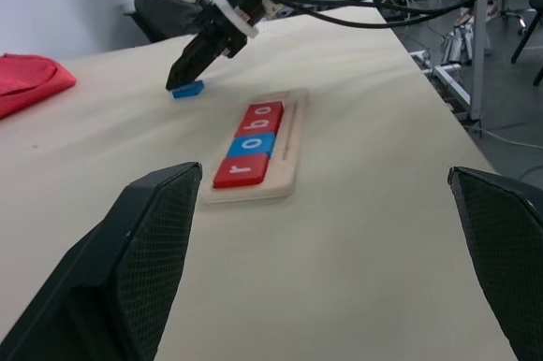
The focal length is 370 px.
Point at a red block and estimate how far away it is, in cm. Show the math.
Location: (238, 171)
Edge pixels: (216, 174), (266, 168)
Size in pixels = √((266 − 216)² + (174 − 168)²) = 50 px
True size ≈ 3.0 cm
Depth = focal length × true size / size in pixels = 370 × 3.0 / 50 = 22.2 cm
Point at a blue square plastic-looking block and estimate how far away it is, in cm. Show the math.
Location: (250, 145)
Edge pixels: (231, 145), (273, 145)
Size in pixels = 273 − 231 = 42 px
True size ≈ 3.0 cm
Depth = focal length × true size / size in pixels = 370 × 3.0 / 42 = 26.4 cm
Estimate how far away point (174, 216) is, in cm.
7.9
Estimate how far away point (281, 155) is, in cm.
23.5
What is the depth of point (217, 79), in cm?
42.3
